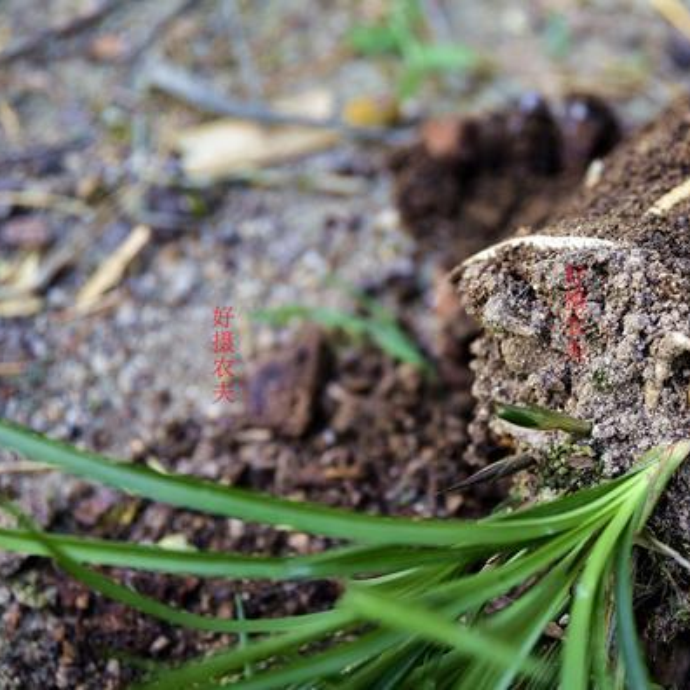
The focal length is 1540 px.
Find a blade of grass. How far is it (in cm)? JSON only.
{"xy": [216, 561], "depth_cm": 32.7}
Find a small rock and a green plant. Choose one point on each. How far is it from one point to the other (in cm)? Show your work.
Small rock: at (286, 385), depth ≈ 45.1 cm
Green plant: at (354, 328), depth ≈ 46.9 cm
Offset across the image ≈ 2.5 cm
Depth offset = 46.9 − 45.1 = 1.8 cm
Straight-line distance = √(offset across the image² + depth offset²) = √(2.5² + 1.8²) = 3.1 cm
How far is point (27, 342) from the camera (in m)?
0.473
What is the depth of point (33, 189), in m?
0.510
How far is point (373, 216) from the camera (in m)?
0.514
